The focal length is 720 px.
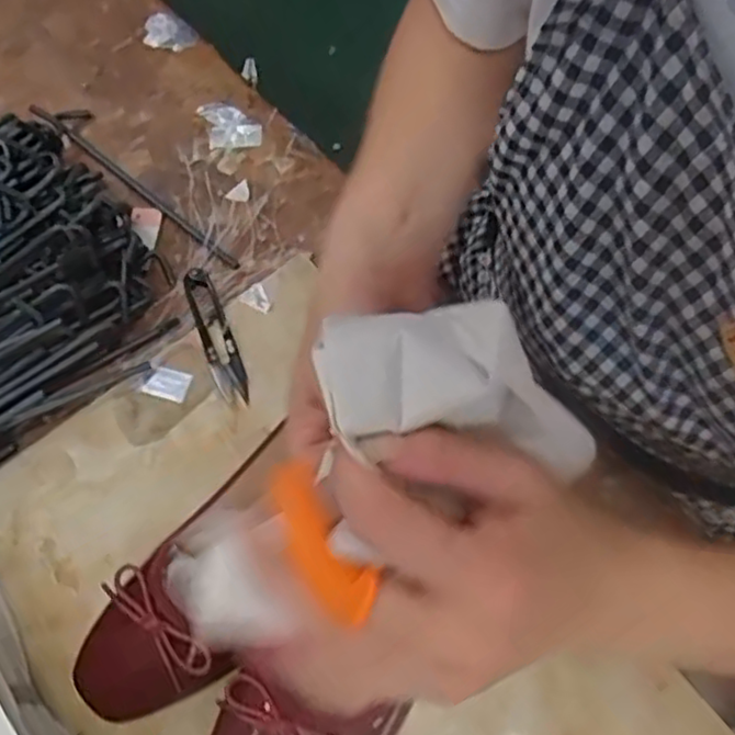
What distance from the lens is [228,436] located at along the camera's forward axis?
1.517 ft

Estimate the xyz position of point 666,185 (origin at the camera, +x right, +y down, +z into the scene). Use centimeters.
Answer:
(11.0, -6.7, 26.2)

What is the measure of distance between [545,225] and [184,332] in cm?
27.1

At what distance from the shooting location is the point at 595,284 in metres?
0.32

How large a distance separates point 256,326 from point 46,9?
38.2 cm

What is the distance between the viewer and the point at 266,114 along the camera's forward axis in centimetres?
56.7

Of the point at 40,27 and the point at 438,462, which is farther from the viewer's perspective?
the point at 40,27

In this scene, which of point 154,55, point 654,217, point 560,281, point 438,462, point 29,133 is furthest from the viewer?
point 154,55

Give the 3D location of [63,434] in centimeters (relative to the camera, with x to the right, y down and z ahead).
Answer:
(-19.9, 4.4, 46.8)

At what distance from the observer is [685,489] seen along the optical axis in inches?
17.45

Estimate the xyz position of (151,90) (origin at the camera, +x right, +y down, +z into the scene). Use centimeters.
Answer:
(-17.6, -22.7, 58.6)

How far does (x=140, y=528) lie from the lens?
17.44 inches

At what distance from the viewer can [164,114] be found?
571 millimetres

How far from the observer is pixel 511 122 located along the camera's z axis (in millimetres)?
308

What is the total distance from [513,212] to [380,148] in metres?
0.07

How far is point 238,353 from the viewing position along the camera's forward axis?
47.9cm

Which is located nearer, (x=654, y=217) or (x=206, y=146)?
(x=654, y=217)

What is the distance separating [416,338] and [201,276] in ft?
0.95

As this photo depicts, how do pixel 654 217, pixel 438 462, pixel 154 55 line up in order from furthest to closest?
pixel 154 55 → pixel 654 217 → pixel 438 462

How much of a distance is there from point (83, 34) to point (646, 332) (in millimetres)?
552

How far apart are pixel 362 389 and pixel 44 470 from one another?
0.31 meters

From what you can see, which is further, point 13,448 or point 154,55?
point 154,55

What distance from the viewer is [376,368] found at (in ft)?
0.78
